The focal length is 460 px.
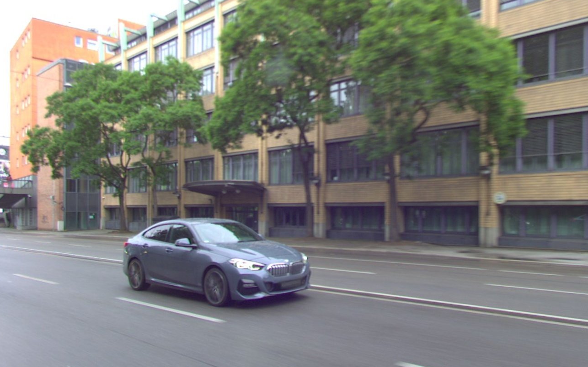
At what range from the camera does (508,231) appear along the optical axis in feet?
78.4

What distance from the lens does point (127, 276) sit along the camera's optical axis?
945cm

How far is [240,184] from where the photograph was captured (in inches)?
1315

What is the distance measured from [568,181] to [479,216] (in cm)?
504

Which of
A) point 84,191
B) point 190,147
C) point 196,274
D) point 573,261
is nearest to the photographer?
point 196,274

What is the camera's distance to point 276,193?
34.9 meters

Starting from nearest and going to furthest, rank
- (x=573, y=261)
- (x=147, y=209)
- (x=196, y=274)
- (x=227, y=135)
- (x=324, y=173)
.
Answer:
1. (x=196, y=274)
2. (x=573, y=261)
3. (x=227, y=135)
4. (x=324, y=173)
5. (x=147, y=209)

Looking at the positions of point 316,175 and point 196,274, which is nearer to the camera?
point 196,274

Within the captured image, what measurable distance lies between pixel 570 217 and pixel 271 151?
68.7 feet

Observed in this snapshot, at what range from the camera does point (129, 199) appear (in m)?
51.6

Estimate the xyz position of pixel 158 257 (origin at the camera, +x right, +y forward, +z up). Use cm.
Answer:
(-252, 859, -135)

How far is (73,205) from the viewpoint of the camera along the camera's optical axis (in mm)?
54198

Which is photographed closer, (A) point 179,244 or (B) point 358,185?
(A) point 179,244

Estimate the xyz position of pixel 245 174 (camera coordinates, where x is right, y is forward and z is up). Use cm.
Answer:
(-402, 3863, 74)

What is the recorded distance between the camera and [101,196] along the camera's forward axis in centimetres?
5620

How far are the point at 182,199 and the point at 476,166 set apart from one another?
28.1 meters

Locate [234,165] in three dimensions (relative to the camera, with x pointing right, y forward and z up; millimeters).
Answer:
(-5033, 39164, 1460)

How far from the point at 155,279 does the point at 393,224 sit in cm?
2048

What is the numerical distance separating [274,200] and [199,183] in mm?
5971

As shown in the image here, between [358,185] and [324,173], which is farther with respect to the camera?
[324,173]

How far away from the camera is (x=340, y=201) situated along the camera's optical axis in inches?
1201

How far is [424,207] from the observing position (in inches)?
1039

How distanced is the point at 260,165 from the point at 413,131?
18821 mm
